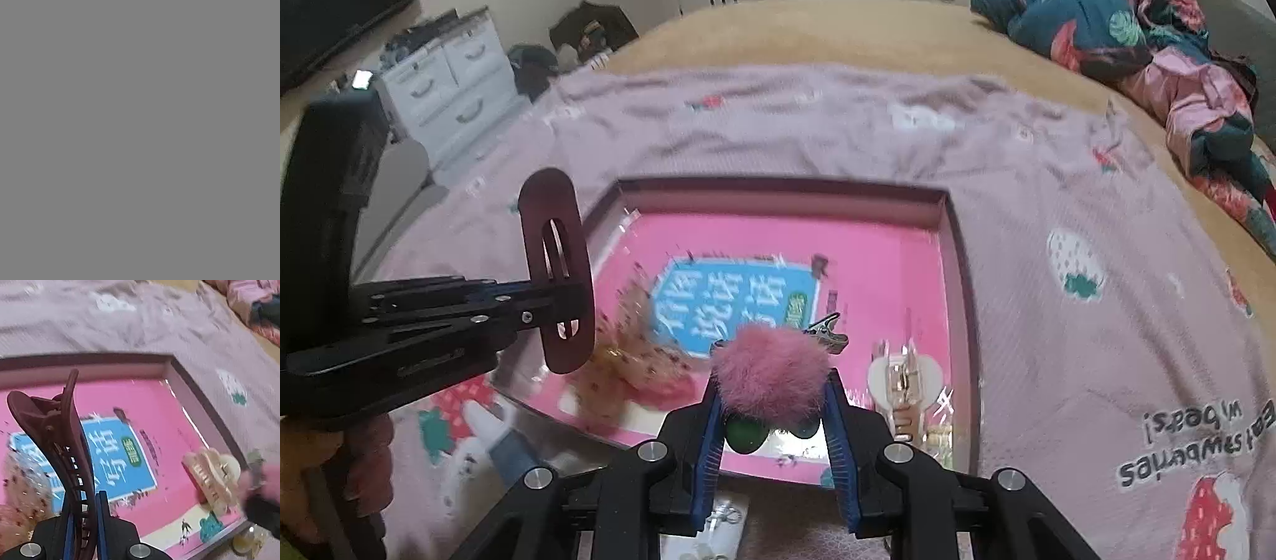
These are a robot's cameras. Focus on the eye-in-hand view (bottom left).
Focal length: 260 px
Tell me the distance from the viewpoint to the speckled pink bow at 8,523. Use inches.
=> It's about 5.3 in away.
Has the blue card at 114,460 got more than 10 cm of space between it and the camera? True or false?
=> true
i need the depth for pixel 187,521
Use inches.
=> About 9.3 in from the camera.
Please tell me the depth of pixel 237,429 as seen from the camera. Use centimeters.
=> The depth is 34.9 cm.
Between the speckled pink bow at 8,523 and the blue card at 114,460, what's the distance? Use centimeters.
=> ~12.4 cm
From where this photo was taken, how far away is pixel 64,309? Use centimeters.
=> Close to 36.2 cm.
